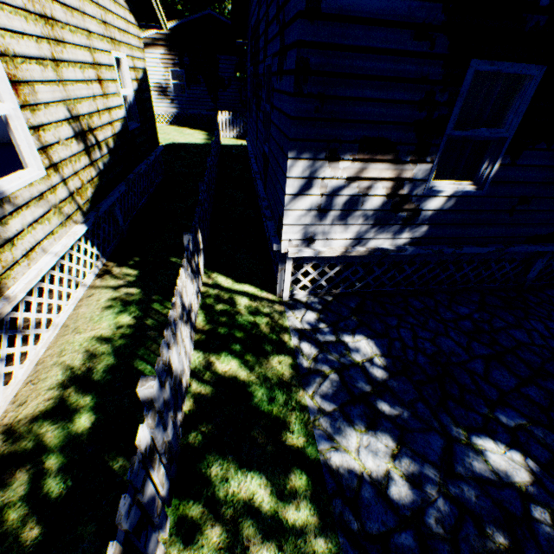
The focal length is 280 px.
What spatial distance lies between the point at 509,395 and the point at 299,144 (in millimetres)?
4295

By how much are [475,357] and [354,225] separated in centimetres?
270

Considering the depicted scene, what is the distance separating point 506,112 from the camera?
3.91 m

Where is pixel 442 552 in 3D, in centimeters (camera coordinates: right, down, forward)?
(142, 237, 238)

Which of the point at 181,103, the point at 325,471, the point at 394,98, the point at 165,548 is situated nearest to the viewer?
the point at 165,548

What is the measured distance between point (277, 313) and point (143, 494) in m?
3.16

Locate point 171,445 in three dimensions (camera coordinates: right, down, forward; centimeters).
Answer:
(-98, 157, 259)

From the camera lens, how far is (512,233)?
15.8 ft

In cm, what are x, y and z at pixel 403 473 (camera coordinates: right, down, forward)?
(131, 203, 285)

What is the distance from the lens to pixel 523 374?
397 centimetres

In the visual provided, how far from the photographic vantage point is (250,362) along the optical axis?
388 cm

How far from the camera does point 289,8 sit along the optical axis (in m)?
3.24

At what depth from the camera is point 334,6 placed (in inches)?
111

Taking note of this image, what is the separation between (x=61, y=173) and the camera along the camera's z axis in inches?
167

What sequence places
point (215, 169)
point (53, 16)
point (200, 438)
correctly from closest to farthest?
point (200, 438) < point (53, 16) < point (215, 169)

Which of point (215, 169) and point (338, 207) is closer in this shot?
point (338, 207)

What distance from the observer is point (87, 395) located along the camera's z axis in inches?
132

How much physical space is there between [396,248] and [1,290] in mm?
5294

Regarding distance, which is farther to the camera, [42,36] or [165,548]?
[42,36]

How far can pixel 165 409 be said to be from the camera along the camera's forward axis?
7.81ft

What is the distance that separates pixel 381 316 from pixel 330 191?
2.33 metres

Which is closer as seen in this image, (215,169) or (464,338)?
(464,338)

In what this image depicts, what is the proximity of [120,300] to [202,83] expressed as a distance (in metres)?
21.0
